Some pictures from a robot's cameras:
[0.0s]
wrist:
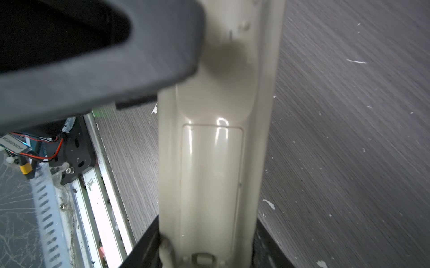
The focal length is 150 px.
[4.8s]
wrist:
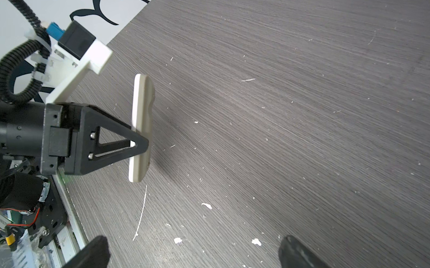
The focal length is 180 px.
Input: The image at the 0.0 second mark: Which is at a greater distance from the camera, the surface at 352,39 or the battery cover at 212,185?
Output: The surface at 352,39
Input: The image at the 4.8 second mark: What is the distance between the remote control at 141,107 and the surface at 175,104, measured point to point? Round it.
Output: Approximately 0.14 m
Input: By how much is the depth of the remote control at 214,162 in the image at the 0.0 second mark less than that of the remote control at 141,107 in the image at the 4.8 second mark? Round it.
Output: 0.16 m
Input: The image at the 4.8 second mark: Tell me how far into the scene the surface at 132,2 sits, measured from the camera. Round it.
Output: Approximately 0.58 m
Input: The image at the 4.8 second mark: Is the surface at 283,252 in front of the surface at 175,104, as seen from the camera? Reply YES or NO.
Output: YES
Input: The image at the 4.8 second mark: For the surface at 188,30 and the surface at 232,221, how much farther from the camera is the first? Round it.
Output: Approximately 0.20 m
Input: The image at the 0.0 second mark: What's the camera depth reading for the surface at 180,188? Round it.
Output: Approximately 0.06 m
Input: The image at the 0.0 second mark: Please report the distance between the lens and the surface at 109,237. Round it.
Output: Approximately 0.21 m
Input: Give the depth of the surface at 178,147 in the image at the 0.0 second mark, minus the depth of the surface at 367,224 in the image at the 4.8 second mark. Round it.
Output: -0.16 m
